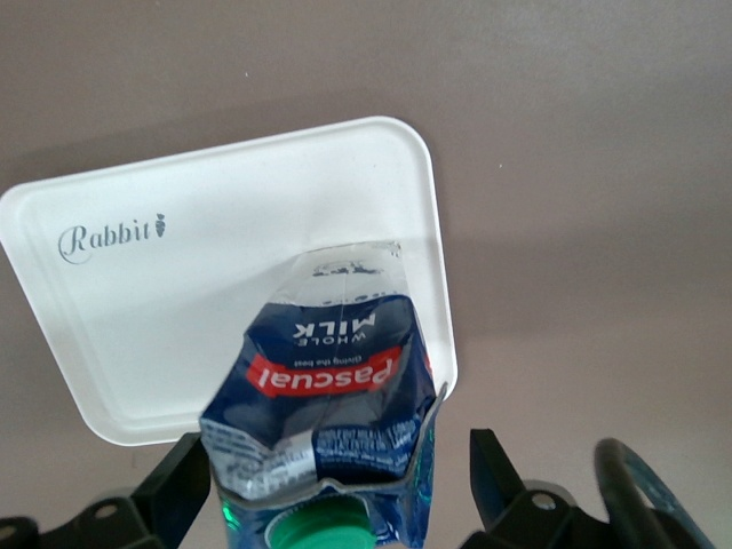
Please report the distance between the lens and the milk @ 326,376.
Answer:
140 mm.
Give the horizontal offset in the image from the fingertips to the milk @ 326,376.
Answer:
Left by 3 mm.
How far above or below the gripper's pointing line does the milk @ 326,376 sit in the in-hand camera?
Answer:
Up by 31 mm.
